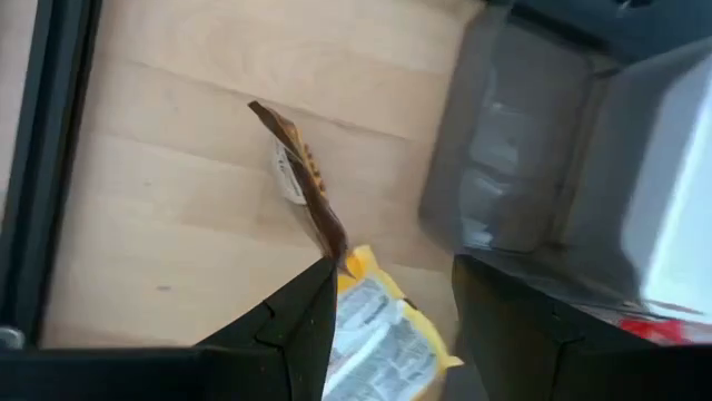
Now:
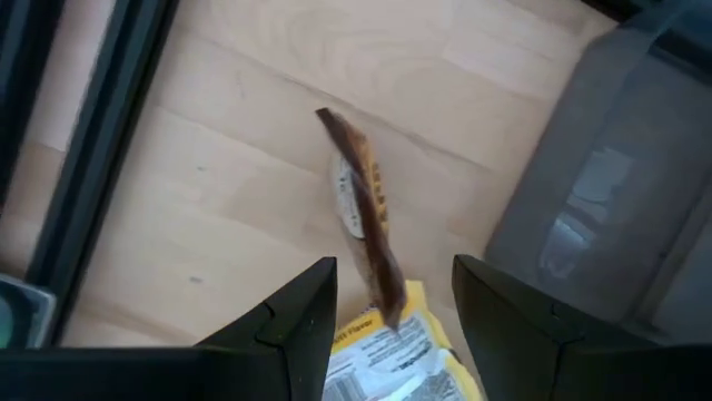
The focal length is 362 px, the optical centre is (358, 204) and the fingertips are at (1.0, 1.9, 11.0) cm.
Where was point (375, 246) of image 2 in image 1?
[318, 210]
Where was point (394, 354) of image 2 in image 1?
[358, 312]
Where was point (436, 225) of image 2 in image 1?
[372, 195]
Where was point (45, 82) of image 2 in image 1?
out of view
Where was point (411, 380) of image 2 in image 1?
[376, 332]
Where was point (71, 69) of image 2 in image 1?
out of view
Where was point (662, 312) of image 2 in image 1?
[565, 233]
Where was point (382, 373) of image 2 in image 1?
[351, 331]
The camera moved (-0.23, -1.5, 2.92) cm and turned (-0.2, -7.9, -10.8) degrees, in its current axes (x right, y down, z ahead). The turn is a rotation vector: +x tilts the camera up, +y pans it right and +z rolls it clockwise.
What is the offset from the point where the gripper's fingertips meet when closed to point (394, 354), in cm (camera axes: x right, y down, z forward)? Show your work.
In image 1: (358, 312)
Lens distortion: small
Without the rotation = (358, 312) rotated by (0.2, 7.9, 10.8) degrees = (388, 314)
Disparity in y = 314 - 354 = -40 px
Pixels from centre = 314 - 204 = 110 px
Depth = (focal length · move down - pixels from centre · move ahead) / disparity = (362 · (-1.5) - 110 · 2.92) / (-40) = (-543 - 321.2) / (-40) = -864.2 / (-40) = 21.6 cm
Right of the camera = (x - centre x) · depth / focal length = (394 - 358) · 21.6 / 362 = 2.1 cm
Down from the camera = (y - centre y) · depth / focal length = (354 - 204) · 21.6 / 362 = 9.0 cm
Offset = (right, down, depth) - fingertips = (2.1, 9.0, 21.6) - (1.0, 1.9, 11.0) = (1.1, 7.1, 10.6) cm
If I closed now, would that point be between the fingertips? no
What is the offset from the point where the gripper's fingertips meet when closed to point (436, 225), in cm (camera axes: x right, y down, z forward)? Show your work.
In image 1: (372, 195)
Lens distortion: small
Without the rotation = (372, 195) rotated by (0.2, 7.9, 10.8) degrees = (424, 201)
Disparity in y = 201 - 225 = -24 px
Pixels from centre = 201 - 204 = -3 px
Depth = (focal length · move down - pixels from centre · move ahead) / disparity = (362 · (-1.5) - (-3) · 2.92) / (-24) = (-543 - (-8.76)) / (-24) = -534.24 / (-24) = 22.3 cm
Right of the camera = (x - centre x) · depth / focal length = (436 - 358) · 22.3 / 362 = 4.8 cm
Down from the camera = (y - centre y) · depth / focal length = (225 - 204) · 22.3 / 362 = 1.3 cm
Offset = (right, down, depth) - fingertips = (4.8, 1.3, 22.3) - (1.0, 1.9, 11.0) = (3.8, -0.6, 11.3) cm
If I closed now, would that point be between the fingertips? no
